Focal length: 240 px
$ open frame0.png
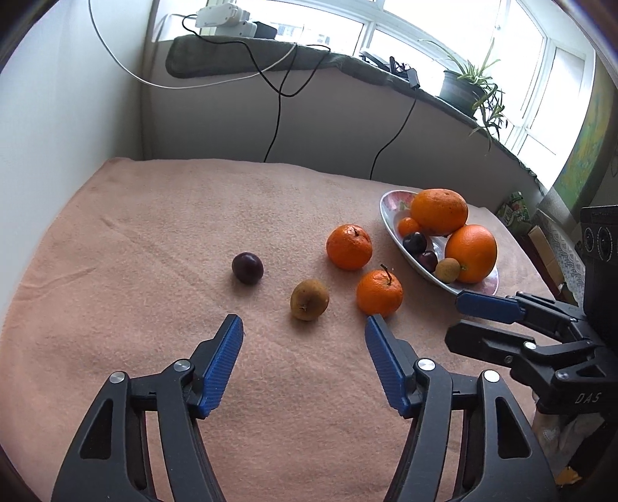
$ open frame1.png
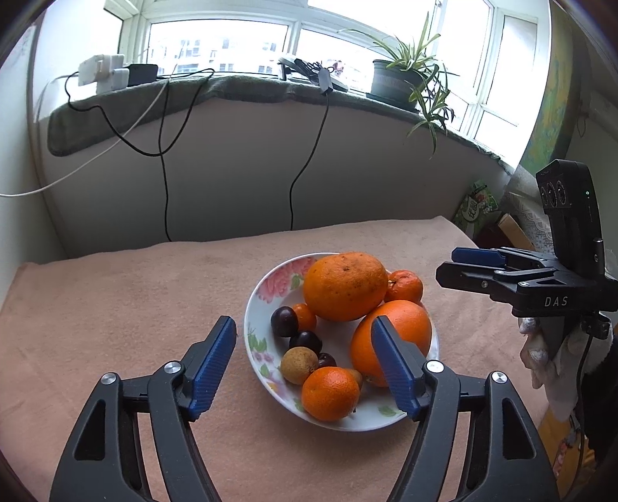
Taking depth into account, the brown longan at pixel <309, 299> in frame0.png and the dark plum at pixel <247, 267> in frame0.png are two inches apart.
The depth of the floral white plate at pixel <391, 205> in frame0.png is ten inches.
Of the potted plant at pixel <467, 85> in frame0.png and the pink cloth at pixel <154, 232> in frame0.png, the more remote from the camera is the potted plant.
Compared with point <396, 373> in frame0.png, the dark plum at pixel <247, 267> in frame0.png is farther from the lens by four inches.
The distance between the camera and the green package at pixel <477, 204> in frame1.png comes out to twenty-seven inches.
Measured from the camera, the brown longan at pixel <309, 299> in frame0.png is six inches away.
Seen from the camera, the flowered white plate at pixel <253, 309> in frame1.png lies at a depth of seven inches.
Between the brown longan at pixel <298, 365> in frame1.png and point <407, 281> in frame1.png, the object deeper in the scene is point <407, 281> in frame1.png.
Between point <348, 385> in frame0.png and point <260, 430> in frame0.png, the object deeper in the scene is point <348, 385> in frame0.png.
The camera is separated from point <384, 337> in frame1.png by four inches.
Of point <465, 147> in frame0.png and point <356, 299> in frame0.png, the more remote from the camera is point <465, 147> in frame0.png.
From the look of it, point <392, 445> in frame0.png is four inches from the camera.
